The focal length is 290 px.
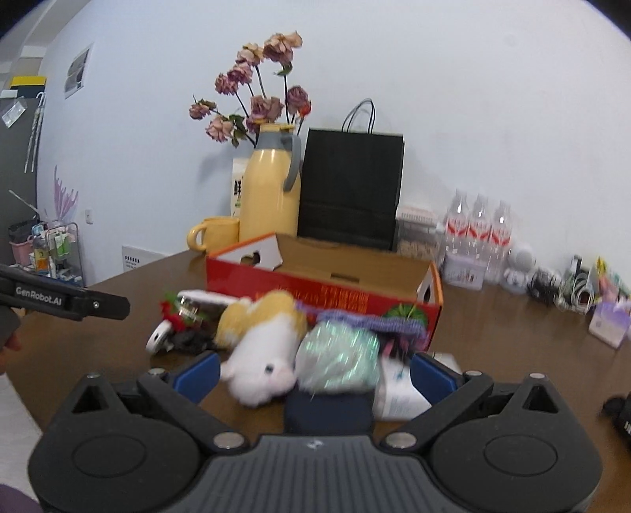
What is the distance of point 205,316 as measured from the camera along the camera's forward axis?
1.114ft

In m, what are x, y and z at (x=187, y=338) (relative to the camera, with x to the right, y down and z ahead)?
(-0.145, 0.060, 0.305)

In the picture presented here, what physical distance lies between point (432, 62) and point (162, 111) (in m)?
0.988

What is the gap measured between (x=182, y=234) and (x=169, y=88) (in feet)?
2.029

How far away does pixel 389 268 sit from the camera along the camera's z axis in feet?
1.780

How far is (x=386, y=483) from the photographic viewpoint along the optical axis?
43 millimetres

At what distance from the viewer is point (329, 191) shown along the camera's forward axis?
0.709 metres

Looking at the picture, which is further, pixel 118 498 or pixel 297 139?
pixel 297 139

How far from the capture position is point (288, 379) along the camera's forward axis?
0.761 ft

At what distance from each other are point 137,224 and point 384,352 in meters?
1.209

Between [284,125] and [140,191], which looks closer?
[284,125]

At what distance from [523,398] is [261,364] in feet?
0.669

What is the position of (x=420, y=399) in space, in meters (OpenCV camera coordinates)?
(0.090, 0.097, 0.225)

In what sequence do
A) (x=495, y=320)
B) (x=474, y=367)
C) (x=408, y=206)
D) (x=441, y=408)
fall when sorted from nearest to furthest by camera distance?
(x=441, y=408) < (x=474, y=367) < (x=495, y=320) < (x=408, y=206)

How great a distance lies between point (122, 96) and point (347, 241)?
1.335 meters

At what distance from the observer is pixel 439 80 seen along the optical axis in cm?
59.7

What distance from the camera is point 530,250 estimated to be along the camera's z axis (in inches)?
23.14

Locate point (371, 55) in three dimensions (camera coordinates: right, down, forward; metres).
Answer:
(0.160, -0.655, 0.636)

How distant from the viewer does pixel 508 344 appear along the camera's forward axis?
1.249ft

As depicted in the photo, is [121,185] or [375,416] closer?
[375,416]

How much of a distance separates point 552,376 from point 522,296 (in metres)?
0.381

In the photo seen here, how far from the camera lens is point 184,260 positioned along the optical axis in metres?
0.610

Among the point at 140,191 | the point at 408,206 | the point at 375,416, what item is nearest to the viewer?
the point at 375,416
